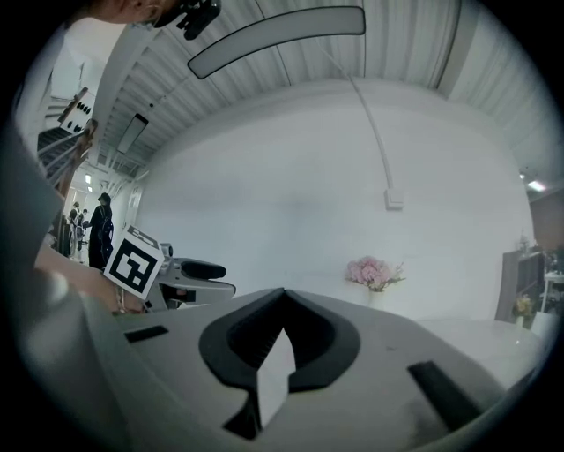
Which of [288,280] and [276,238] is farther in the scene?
[276,238]

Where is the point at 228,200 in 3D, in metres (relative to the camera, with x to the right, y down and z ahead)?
(-0.366, -0.154, 0.851)

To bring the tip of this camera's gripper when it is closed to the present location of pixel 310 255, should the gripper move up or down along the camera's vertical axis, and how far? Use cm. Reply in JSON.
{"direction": "down", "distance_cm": 10.2}

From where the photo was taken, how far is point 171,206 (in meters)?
1.095

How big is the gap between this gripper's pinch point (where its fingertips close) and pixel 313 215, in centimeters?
58.3

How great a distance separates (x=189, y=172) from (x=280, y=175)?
0.979m

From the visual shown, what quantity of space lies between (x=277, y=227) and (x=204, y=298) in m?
0.552

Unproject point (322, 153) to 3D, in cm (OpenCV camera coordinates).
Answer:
(23.5, -41.5, 71.2)

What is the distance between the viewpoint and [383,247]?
0.528 metres

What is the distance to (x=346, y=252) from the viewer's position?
0.578m

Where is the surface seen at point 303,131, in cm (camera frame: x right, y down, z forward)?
(13.9, -62.5, 78.6)

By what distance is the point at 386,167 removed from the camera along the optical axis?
58.2 centimetres

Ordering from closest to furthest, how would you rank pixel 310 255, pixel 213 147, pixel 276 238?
pixel 310 255, pixel 276 238, pixel 213 147

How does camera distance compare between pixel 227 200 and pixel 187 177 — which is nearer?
pixel 227 200

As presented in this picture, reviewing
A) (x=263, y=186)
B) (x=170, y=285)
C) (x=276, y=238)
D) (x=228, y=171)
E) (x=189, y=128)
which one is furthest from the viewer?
(x=189, y=128)

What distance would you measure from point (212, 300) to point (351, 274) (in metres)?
0.438

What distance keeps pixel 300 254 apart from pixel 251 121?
1154 mm

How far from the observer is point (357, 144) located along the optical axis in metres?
0.657

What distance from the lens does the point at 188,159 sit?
3.857 ft

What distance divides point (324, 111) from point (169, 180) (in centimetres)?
171.2

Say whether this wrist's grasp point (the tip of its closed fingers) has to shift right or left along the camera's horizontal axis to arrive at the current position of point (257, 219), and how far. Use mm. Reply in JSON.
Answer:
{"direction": "left", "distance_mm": 138}

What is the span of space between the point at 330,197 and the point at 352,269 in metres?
0.370

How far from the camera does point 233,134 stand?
100.7cm

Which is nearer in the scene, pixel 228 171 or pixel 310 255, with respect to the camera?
pixel 310 255

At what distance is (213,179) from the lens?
948 mm

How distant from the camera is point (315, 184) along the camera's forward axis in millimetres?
688

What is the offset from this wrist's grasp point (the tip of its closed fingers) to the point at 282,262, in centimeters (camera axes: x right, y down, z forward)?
(0.4, 14.6, 55.4)
